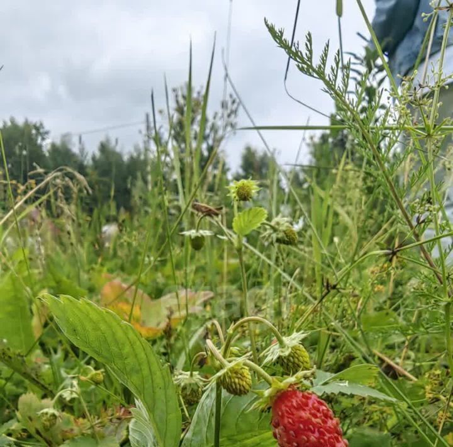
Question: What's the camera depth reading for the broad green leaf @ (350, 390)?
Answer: ~24.2 cm

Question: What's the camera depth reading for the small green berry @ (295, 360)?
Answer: ~22.7 cm

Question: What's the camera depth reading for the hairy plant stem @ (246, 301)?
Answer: ~28.4 cm

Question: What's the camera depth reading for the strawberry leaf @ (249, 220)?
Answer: ~28.3 cm

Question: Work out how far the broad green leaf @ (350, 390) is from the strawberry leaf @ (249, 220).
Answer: ~7.1 cm

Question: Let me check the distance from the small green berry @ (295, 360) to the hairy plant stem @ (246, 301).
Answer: ~6.0 cm

